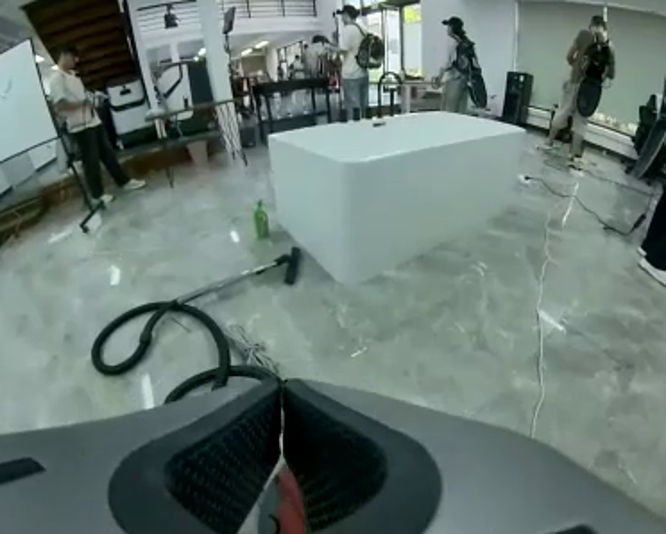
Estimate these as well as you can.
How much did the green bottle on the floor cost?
I can't tell the bottle's price from the photo.
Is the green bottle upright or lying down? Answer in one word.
Upright
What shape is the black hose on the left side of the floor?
It is a long tube that curves into a loop.
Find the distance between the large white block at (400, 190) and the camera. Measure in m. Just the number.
1.09
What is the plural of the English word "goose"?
The plural of "goose" is "geese".
